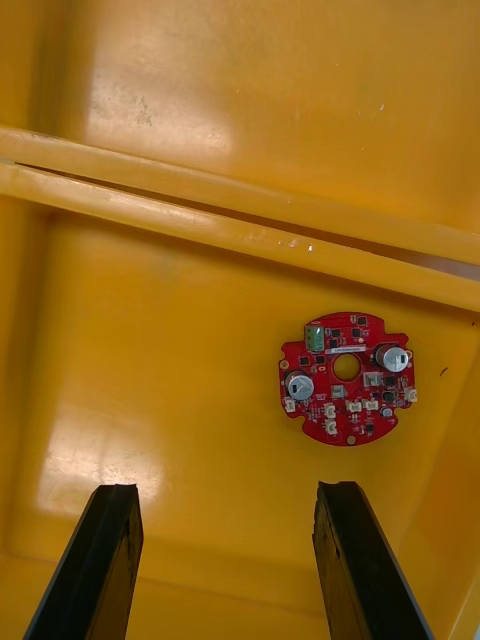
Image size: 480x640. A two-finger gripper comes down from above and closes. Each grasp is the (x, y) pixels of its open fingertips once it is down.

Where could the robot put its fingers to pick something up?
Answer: [[367, 448], [390, 328]]

